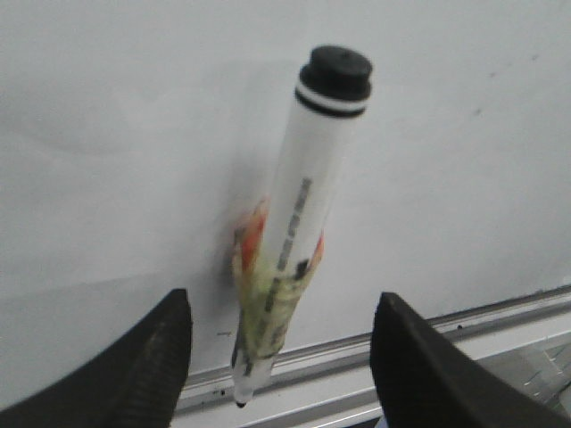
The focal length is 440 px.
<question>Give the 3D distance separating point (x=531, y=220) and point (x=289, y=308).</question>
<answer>around 0.125 m</answer>
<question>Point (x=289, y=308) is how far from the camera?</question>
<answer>around 0.129 m</answer>
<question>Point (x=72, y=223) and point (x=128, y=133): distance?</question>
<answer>around 0.031 m</answer>
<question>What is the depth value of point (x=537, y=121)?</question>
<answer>around 0.148 m</answer>
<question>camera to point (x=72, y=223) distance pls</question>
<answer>around 0.116 m</answer>
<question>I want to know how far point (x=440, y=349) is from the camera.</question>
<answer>around 0.085 m</answer>
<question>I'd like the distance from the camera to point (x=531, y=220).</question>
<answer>around 0.192 m</answer>
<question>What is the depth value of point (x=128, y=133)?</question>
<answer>around 0.104 m</answer>
